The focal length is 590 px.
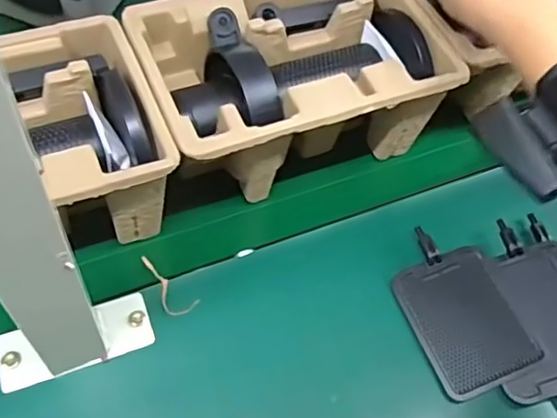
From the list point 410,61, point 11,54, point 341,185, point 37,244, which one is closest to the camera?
point 37,244

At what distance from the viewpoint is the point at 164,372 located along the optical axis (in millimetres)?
406

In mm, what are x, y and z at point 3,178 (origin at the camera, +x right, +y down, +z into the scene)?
(-98, -11, 209)

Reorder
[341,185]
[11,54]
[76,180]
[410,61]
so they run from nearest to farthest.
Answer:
[76,180], [11,54], [410,61], [341,185]

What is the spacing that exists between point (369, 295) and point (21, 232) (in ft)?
0.997

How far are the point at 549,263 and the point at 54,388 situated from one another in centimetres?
36.8

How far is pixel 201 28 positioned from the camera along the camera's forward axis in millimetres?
449

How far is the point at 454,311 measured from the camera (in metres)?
0.442

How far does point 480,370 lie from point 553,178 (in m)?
0.146

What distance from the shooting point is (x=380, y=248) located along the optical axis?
484mm

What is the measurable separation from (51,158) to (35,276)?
12.8 cm

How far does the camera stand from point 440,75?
0.442 metres

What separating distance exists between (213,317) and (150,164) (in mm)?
128

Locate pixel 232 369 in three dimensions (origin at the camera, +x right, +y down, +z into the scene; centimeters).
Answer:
(-3.3, 11.4, 42.6)

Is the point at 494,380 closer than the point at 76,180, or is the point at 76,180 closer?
the point at 76,180

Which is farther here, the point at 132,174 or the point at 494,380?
the point at 494,380

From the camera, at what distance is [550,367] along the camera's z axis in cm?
42.1

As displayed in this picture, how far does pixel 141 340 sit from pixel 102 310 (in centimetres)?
3.5

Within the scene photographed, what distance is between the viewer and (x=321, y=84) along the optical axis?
1.368 feet

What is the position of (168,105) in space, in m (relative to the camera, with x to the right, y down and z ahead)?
(-0.074, -0.069, 0.393)

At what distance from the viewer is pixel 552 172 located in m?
0.370

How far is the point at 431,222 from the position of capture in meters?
0.489

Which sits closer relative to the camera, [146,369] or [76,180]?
[76,180]
